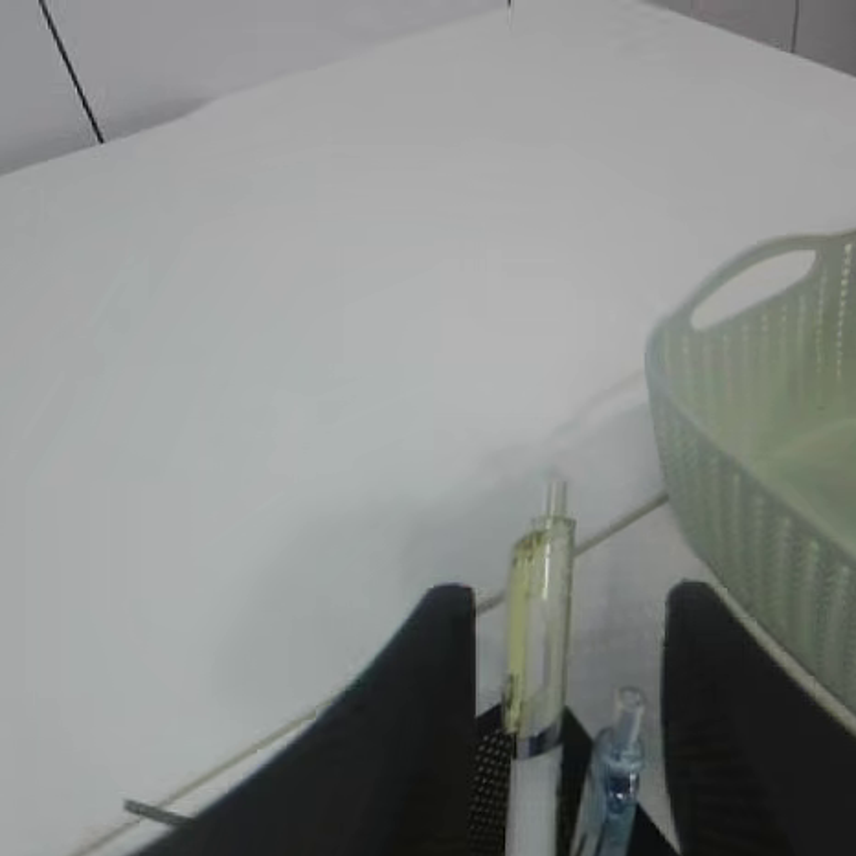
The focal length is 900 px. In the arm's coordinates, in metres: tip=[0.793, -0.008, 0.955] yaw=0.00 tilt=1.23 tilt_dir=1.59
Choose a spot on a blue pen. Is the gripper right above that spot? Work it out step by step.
Blue pen: at (610, 754)
Going straight down, the gripper lands: below the image
Gap right in the image ~ 0.006 m
Gap up in the image ~ 0.027 m
Image right, in the arm's axes = (cos(yaw), sin(yaw)) = (cos(0.00), sin(0.00)) = (1.000, 0.000)
Image up, in the arm's axes = (-sin(yaw), cos(yaw)) = (0.000, 1.000)
Move = gap right * image right + gap up * image up = 0.006 * (1.000, 0.000) + 0.027 * (0.000, 1.000) = (0.006, 0.027) m
Goal = tip + move = (0.793, -0.008) + (0.006, 0.027) = (0.799, 0.019) m
Distance to move = sqrt(0.006**2 + 0.027**2) = 0.028 m
Lined up (within 0.02 m)? 0.028 >= 0.02, so no
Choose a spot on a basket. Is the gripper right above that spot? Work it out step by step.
Basket: at (829, 550)
Going straight down, the gripper lands: below the image
Gap right in the image ~ 0.073 m
Gap up in the image ~ 0.103 m
Image right, in the arm's axes = (cos(yaw), sin(yaw)) = (cos(0.00), sin(0.00)) = (1.000, 0.000)
Image up, in the arm's axes = (-sin(yaw), cos(yaw)) = (0.000, 1.000)
Move = gap right * image right + gap up * image up = 0.073 * (1.000, 0.000) + 0.103 * (0.000, 1.000) = (0.073, 0.103) m
Goal = tip + move = (0.793, -0.008) + (0.073, 0.103) = (0.866, 0.095) m
Distance to move = sqrt(0.073**2 + 0.103**2) = 0.126 m
Lined up (within 0.02 m)? 0.126 >= 0.02, so no
